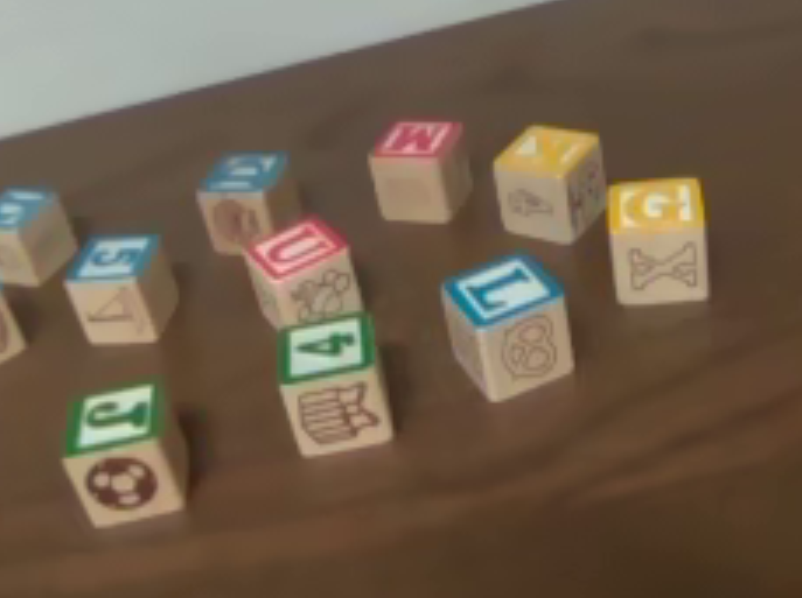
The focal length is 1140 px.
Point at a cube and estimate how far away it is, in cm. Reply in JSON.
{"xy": [127, 445], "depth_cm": 33.7}
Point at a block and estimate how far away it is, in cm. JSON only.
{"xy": [502, 299], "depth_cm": 35.1}
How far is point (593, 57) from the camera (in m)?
0.53
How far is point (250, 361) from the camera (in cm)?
40.7
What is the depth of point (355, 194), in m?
0.48
